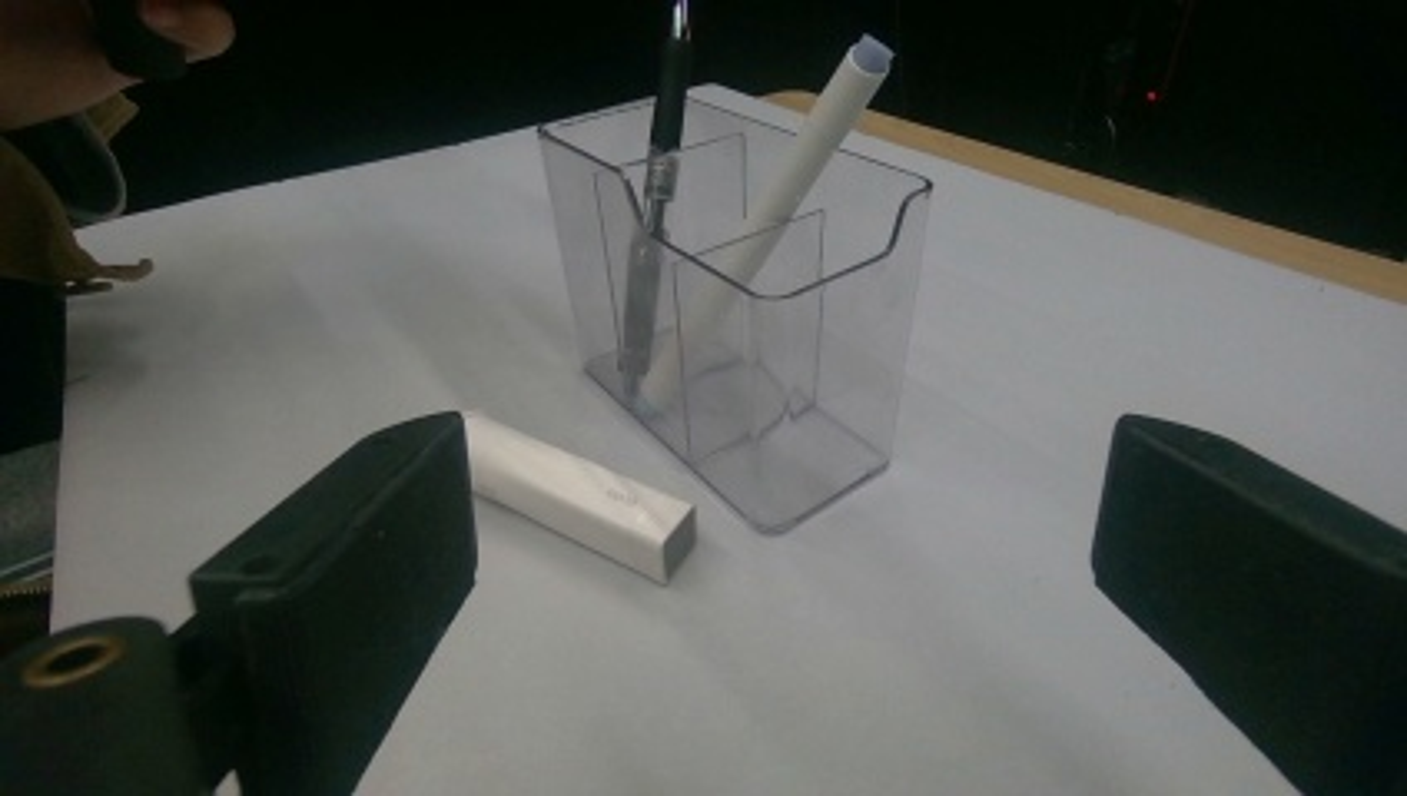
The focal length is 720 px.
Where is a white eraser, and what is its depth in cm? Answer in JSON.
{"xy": [579, 499], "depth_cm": 21.7}
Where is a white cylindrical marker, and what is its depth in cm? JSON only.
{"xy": [857, 77], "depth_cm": 19.9}
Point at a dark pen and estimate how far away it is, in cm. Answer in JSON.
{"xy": [665, 124], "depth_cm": 26.6}
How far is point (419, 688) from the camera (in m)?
0.191
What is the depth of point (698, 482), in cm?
25.1
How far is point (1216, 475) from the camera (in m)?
0.076
